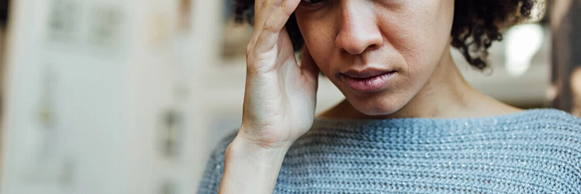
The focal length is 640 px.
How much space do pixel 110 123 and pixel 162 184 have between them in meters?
0.34

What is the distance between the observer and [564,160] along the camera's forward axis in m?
0.80

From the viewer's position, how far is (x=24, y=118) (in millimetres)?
2464

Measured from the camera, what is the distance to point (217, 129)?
268 centimetres

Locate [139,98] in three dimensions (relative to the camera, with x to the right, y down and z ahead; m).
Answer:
(-0.66, 0.01, 2.86)

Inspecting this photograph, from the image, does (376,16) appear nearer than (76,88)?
Yes

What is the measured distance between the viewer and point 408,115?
92cm

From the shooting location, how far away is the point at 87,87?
8.87ft

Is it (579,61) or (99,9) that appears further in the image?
(99,9)

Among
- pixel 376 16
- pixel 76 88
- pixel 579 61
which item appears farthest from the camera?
pixel 76 88

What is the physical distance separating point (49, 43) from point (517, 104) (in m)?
1.74

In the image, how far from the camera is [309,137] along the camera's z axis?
0.99 meters

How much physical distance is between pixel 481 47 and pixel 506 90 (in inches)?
37.6

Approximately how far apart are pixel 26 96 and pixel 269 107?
188cm

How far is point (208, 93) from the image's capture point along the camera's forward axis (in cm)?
271

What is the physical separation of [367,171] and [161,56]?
2053mm

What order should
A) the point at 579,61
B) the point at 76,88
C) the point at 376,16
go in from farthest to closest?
the point at 76,88 → the point at 579,61 → the point at 376,16

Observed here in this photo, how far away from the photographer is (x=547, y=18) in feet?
5.83

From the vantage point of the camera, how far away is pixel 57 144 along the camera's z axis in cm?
257

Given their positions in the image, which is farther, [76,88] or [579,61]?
[76,88]

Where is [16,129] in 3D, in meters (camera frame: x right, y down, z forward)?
(-1.01, 0.12, 2.45)

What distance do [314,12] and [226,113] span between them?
1.87 meters

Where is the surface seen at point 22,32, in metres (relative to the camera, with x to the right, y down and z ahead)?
(-0.99, -0.24, 2.44)
